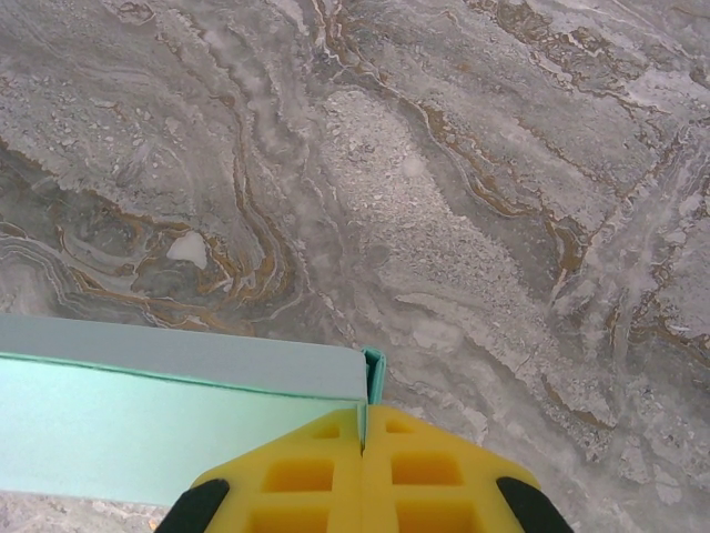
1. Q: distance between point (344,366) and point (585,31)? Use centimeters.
27.9 cm
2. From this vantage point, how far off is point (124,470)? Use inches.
4.0 in
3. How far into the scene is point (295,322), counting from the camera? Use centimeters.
21.5 cm
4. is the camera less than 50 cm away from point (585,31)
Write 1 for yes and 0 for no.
1
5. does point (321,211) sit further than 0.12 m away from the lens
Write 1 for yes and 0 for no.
1
